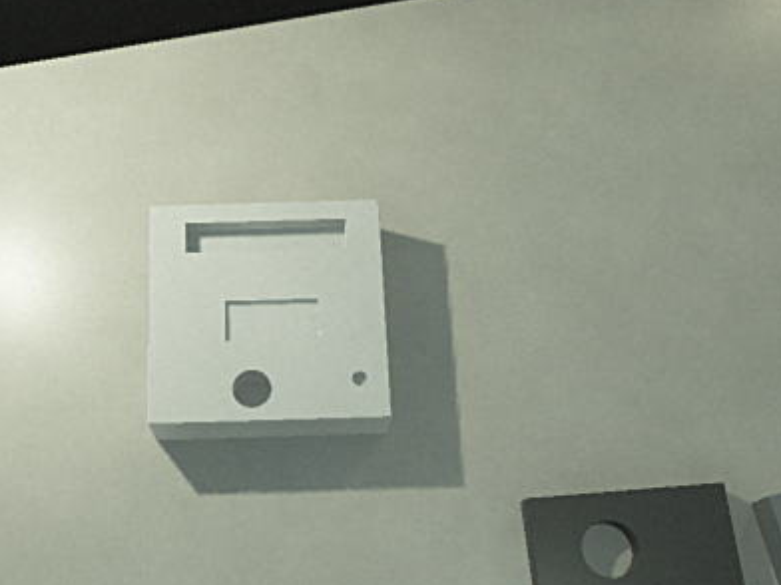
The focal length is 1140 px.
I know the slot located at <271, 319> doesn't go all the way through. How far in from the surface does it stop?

Approx. 0.3 cm

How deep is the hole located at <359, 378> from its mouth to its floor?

Approx. 0.5 cm

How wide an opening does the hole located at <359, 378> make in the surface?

Approx. 0.9 cm

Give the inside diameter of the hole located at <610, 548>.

Approx. 3.4 cm

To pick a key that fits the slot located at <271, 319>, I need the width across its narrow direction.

Approx. 2.6 cm

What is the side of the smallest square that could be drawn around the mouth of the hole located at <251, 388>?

Approx. 2.3 cm

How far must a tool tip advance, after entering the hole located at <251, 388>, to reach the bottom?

Approx. 2.4 cm

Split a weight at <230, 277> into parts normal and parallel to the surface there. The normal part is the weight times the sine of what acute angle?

Approx. 90°

